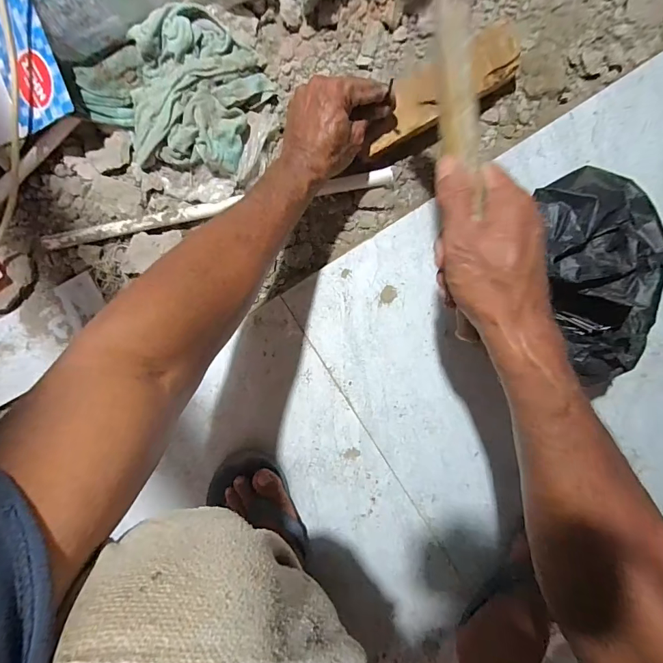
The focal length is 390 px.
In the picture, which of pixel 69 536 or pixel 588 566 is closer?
pixel 69 536

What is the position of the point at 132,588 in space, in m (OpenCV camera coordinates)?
(-0.065, 0.084, 0.127)

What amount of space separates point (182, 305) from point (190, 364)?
1.55 inches

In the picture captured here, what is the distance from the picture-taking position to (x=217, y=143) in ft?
1.492

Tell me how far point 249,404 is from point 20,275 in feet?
1.141

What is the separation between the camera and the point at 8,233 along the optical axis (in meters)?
0.514

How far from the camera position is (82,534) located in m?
0.144

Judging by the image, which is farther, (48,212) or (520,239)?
(48,212)

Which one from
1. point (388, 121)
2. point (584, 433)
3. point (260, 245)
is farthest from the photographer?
point (388, 121)

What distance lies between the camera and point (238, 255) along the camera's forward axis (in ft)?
0.966

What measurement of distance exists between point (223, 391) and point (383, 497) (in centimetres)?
25.6

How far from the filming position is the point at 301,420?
505 mm

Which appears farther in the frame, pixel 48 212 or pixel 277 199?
pixel 48 212

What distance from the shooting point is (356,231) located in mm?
503

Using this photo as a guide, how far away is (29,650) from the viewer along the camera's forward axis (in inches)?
4.32

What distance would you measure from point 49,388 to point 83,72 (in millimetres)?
471

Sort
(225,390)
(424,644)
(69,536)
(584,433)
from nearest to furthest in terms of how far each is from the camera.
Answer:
(69,536)
(584,433)
(225,390)
(424,644)

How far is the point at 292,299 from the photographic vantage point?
48.8 cm

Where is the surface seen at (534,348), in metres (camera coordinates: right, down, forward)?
(0.134, 0.012, 0.257)

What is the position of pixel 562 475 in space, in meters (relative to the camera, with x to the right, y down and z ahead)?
(0.151, 0.094, 0.255)

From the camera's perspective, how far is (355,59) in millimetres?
488

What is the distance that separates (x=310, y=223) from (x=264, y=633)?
44.6cm

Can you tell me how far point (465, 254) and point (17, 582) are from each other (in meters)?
0.265
